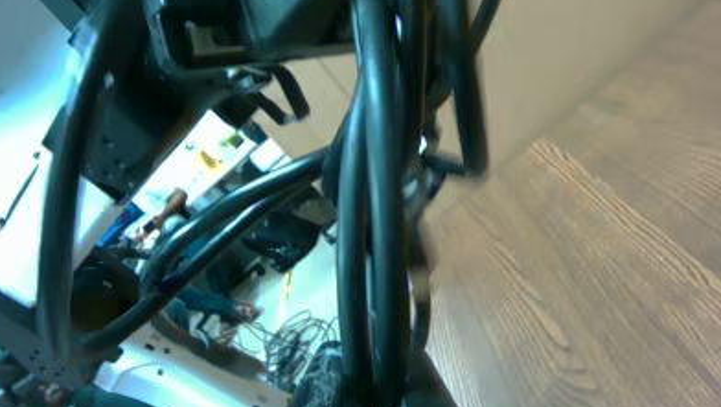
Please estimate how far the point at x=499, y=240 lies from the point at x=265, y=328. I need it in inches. 106.2 inches
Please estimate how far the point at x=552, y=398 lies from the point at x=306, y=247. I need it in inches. 126.0 inches
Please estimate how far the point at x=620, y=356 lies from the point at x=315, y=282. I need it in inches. 113.5 inches
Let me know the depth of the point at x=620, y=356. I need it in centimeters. 59.8 centimeters
